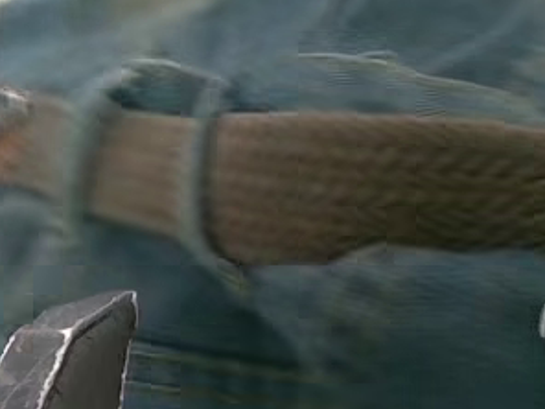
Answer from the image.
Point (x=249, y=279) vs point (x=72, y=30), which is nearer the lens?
point (x=249, y=279)
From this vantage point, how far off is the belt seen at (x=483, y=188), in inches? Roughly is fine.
5 in
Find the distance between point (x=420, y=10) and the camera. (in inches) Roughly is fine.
10 in
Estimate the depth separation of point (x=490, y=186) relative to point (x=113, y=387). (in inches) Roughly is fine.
1 in
